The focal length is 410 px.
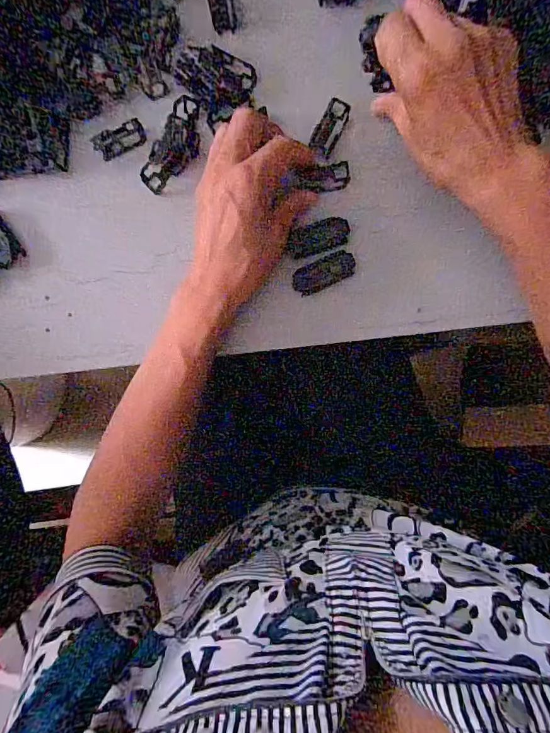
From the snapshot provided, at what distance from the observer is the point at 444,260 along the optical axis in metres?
0.320

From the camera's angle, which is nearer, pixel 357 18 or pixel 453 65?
pixel 453 65

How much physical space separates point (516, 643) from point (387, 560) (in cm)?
7.6

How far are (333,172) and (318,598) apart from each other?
0.965 ft

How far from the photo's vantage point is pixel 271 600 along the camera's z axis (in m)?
0.236

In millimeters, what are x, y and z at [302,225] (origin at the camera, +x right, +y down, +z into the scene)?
(21, -109, 312)

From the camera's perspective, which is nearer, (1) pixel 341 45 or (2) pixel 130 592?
(2) pixel 130 592

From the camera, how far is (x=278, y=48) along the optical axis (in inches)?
12.40

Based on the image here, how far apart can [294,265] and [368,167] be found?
9.5 centimetres

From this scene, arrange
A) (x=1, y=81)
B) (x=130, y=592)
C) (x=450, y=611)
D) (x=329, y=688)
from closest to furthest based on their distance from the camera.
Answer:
1. (x=329, y=688)
2. (x=450, y=611)
3. (x=130, y=592)
4. (x=1, y=81)

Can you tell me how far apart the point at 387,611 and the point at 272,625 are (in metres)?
0.065

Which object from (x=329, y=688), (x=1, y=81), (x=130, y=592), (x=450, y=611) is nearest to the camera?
(x=329, y=688)

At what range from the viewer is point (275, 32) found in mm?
314

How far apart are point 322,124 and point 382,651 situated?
35.0 cm

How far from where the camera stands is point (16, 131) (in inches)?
12.05

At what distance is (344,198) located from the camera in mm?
318

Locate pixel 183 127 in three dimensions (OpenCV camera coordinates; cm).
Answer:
(-7.1, -18.6, 31.2)

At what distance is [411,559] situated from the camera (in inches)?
10.03

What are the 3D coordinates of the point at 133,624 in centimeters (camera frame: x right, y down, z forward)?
(-8.6, 15.6, 24.6)

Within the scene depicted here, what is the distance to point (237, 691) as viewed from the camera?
198 mm

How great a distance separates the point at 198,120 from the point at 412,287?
8.40 inches

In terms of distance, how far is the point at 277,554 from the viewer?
11.03 inches

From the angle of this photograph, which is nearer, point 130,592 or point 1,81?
point 130,592
